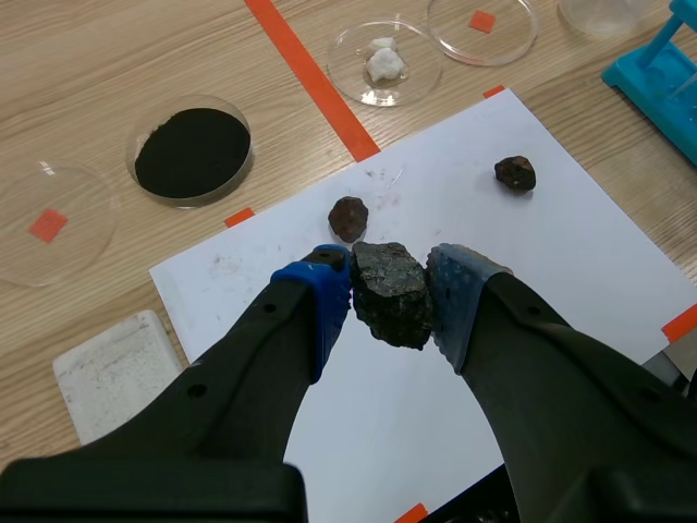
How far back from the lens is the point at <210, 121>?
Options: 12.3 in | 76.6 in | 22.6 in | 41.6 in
12.3 in
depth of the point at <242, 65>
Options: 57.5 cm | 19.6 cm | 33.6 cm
33.6 cm
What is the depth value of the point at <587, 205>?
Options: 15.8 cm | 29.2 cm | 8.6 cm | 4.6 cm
29.2 cm
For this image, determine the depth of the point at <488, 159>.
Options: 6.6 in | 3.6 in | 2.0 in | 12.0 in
12.0 in
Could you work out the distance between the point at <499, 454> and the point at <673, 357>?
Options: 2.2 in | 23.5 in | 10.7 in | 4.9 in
4.9 in
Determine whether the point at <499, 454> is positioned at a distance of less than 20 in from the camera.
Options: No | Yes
Yes
